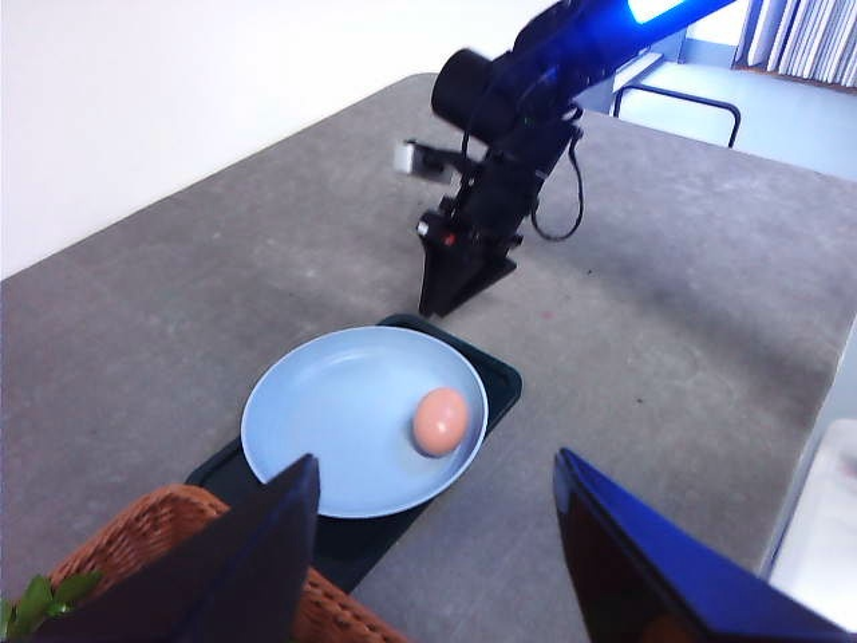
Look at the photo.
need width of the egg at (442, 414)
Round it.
about 5 cm

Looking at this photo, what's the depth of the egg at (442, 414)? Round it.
about 49 cm

